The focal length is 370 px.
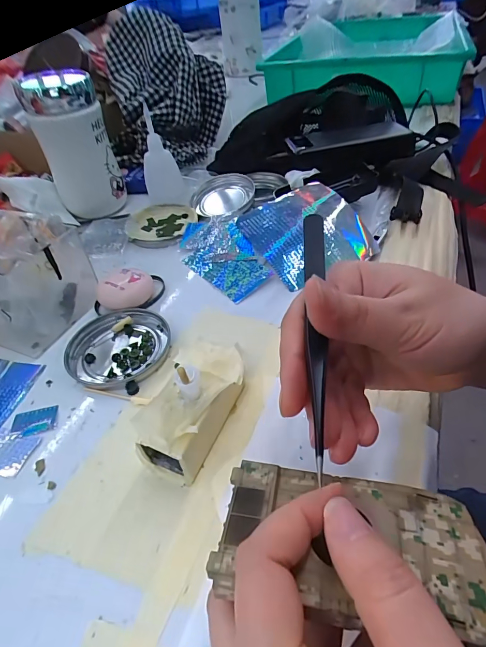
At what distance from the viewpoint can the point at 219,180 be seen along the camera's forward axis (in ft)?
1.529

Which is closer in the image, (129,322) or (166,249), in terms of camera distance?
(129,322)

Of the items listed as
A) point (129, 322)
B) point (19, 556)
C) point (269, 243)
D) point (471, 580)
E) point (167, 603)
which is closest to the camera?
point (471, 580)

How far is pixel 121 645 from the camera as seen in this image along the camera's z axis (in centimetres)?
16.7

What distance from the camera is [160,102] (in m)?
0.506

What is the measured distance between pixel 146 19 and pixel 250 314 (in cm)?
49.3

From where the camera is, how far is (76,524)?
208 mm

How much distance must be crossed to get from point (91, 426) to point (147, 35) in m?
0.556

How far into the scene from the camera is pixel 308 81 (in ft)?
2.214

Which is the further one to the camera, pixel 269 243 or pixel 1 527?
pixel 269 243

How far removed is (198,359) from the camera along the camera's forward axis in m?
0.241

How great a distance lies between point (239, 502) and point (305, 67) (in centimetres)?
72.4

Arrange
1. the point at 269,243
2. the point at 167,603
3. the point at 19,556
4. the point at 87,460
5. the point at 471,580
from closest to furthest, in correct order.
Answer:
1. the point at 471,580
2. the point at 167,603
3. the point at 19,556
4. the point at 87,460
5. the point at 269,243

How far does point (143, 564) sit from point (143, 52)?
2.088 feet

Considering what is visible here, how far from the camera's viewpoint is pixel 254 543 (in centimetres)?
12.3

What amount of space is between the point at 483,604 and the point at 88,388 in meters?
0.247

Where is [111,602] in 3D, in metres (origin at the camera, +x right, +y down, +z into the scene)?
(-0.063, 0.134, 0.179)

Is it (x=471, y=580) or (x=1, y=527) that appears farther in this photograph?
(x=1, y=527)

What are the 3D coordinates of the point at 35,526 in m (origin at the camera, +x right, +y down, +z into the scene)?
(-0.114, 0.113, 0.208)

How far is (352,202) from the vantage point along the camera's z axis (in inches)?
15.83

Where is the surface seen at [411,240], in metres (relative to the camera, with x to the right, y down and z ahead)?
(0.165, -0.081, 0.362)

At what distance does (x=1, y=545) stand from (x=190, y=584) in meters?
0.107

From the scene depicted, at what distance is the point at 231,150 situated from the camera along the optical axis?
51.5 cm
